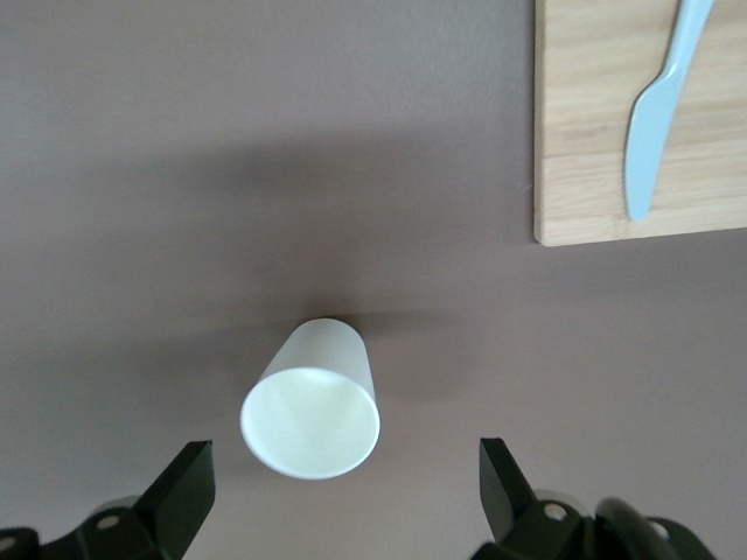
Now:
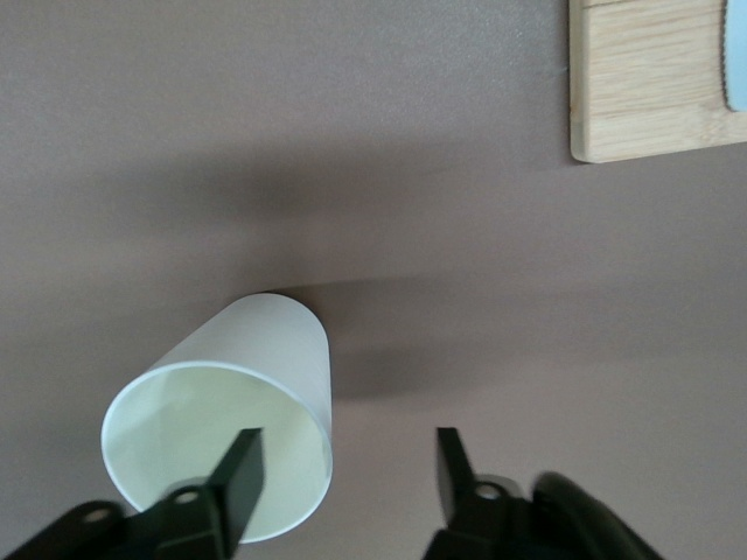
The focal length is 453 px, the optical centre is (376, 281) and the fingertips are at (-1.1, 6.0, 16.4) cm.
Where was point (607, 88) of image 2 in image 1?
[555, 203]
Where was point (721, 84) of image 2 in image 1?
[624, 204]
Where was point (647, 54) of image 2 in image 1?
[579, 185]
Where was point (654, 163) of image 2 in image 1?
[587, 245]
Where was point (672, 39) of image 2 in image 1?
[595, 177]
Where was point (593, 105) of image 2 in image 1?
[546, 212]
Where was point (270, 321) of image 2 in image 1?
[338, 340]
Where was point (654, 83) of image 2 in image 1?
[584, 201]
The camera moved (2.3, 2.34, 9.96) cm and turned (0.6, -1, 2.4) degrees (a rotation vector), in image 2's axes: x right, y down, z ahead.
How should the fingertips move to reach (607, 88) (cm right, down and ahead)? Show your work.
Match in image 1: (555, 203)
Lens distortion: small
With the camera's turn undone = (555, 203) rotated by (-0.6, 1, -2.4) degrees = (561, 200)
Parallax in y = 200 − 88 = 112 px
Pixels from centre = 200 − 281 = -81 px
Depth = (focal length × move down − pixels from centre × move ahead) / parallax = (453 × 2.34 − (-81) × 9.96) / 112 = (1060.02 − (-806.76)) / 112 = 1866.78 / 112 = 16.7 cm
Right of the camera = (x − centre x) × depth / focal length = (607 − 376) × 16.7 / 453 = 8.5 cm
Down from the camera = (y − centre y) × depth / focal length = (88 − 281) × 16.7 / 453 = -7.1 cm
Offset = (right, down, depth) − fingertips = (8.5, -7.1, 16.7) − (-1.1, 6.0, 16.4) = (9.6, -13.1, 0.3) cm
Between the fingers? no
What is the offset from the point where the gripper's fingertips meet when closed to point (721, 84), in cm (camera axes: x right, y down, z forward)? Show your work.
Match in image 1: (624, 204)
Lens distortion: small
With the camera's turn undone = (624, 204) rotated by (-0.6, 1, -2.4) degrees = (631, 198)
Parallax in y = 198 − 84 = 114 px
Pixels from centre = 198 − 281 = -83 px
Depth = (focal length × move down − pixels from centre × move ahead) / parallax = (453 × 2.34 − (-83) × 9.96) / 114 = (1060.02 − (-826.68)) / 114 = 1886.7 / 114 = 16.6 cm
Right of the camera ≈ 12.8 cm
Down from the camera ≈ -7.3 cm
Offset = (right, down, depth) − fingertips = (12.8, -7.3, 16.6) − (-1.1, 6.0, 16.4) = (13.9, -13.3, 0.2) cm
Between the fingers? no
